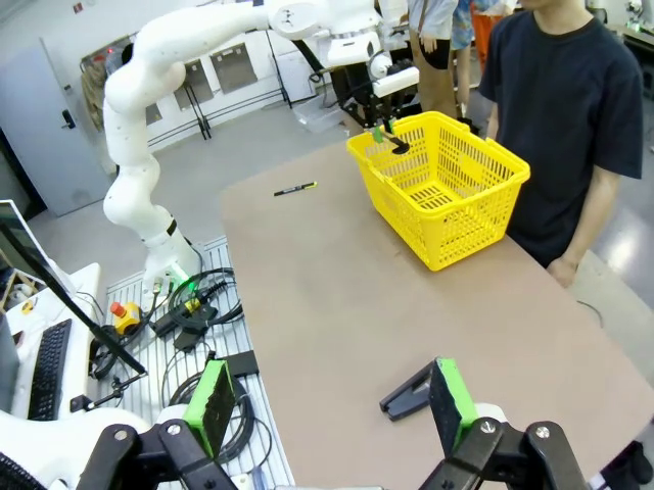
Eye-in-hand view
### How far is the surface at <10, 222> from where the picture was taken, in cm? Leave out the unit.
73.4

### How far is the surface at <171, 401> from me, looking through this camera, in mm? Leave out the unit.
791

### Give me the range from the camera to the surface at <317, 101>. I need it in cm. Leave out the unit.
380.4

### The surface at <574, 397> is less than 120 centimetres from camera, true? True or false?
True.

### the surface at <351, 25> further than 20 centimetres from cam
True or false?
True.

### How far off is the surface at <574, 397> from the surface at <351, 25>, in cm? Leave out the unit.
70.0

